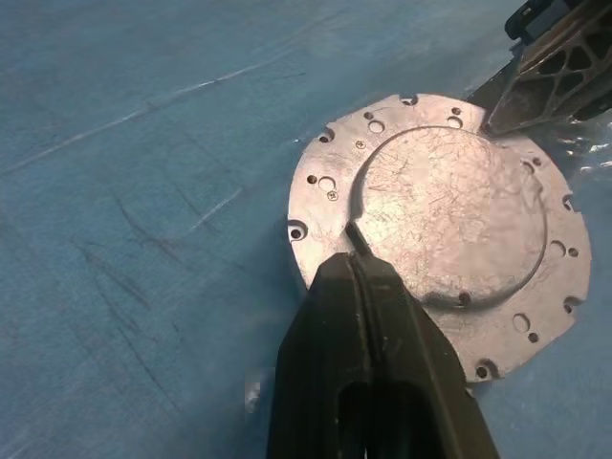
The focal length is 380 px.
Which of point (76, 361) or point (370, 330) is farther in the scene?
point (76, 361)

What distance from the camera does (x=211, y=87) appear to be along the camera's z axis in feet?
0.65

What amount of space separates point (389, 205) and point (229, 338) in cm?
7.1

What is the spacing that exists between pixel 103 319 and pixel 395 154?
11.5 cm

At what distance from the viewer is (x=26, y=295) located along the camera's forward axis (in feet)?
0.43

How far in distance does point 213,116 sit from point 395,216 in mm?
116

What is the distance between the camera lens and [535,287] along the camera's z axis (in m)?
0.11

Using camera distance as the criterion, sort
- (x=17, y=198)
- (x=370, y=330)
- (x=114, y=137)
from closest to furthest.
(x=370, y=330) < (x=17, y=198) < (x=114, y=137)

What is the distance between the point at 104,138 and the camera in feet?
0.57

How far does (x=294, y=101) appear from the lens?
0.20 m

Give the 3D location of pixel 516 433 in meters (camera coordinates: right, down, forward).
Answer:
(0.069, 0.067, 0.122)

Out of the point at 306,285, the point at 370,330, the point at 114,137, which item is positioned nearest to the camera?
the point at 370,330

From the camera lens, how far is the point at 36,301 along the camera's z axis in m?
0.13

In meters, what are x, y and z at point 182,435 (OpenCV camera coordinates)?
(-0.038, 0.062, 0.113)

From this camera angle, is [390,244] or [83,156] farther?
[83,156]

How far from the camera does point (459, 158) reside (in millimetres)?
124

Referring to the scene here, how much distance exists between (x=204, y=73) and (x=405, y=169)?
139 mm

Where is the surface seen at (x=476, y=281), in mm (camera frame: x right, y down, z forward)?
(49, 14, 108)

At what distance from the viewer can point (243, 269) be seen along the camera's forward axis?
143mm

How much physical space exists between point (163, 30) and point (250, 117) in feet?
0.31

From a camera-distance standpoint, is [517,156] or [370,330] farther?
[517,156]

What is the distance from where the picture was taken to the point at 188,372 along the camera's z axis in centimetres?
12.3

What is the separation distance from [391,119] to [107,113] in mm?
138
